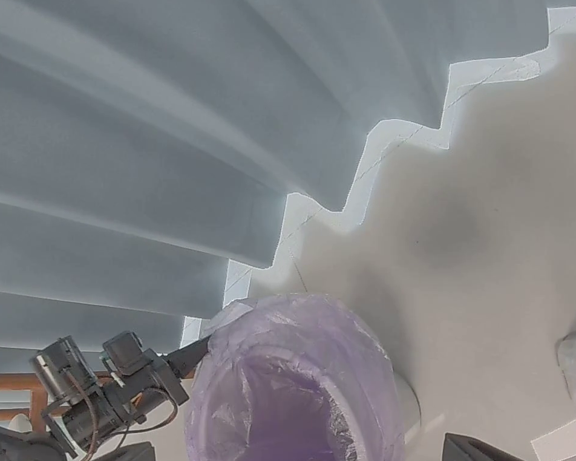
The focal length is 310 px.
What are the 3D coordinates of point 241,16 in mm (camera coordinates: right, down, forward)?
(-55, -253, 341)

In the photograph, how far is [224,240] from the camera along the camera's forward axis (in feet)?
1.72

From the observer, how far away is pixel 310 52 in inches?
16.12

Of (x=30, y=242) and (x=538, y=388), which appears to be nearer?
(x=538, y=388)

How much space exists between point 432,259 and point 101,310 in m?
0.63

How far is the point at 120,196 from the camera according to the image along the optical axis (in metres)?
0.40

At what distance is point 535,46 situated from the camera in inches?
16.05

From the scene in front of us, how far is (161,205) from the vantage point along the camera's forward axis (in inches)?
17.25

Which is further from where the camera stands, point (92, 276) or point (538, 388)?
point (92, 276)

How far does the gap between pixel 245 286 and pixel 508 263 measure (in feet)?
1.69

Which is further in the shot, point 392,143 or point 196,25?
point 392,143

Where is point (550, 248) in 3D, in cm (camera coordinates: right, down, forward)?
(35.6, 0.8, 34.9)

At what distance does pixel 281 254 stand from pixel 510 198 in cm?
43.2

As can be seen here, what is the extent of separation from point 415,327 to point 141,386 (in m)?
0.39

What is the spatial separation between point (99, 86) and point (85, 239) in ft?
0.79

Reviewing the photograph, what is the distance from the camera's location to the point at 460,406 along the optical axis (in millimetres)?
357

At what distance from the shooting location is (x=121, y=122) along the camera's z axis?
0.39m

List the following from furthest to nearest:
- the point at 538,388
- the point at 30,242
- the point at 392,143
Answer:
1. the point at 392,143
2. the point at 30,242
3. the point at 538,388

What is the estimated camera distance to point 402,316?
45.8 cm

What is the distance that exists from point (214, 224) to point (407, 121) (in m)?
0.39

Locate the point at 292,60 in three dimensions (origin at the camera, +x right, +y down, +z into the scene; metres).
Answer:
(0.005, -0.228, 0.407)

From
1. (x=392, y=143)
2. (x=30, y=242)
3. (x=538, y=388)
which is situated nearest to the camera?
(x=538, y=388)

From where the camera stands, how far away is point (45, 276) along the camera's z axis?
412 mm
